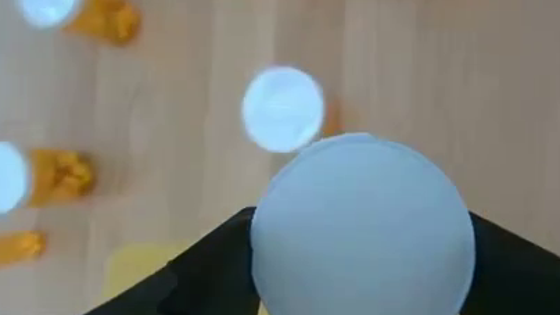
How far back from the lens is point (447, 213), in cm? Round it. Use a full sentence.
From where the picture was taken, point (447, 213) is about 9 centimetres away.
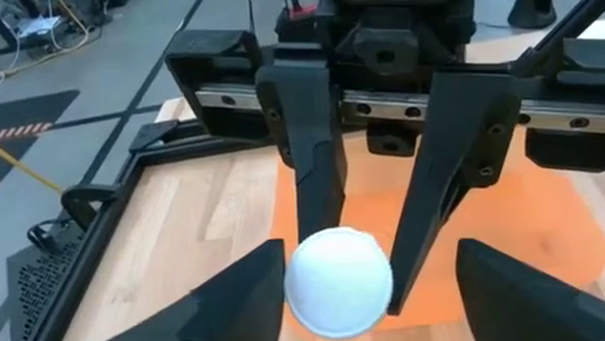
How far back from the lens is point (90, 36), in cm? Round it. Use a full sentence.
From where the picture was taken, point (90, 36) is about 385 centimetres away.
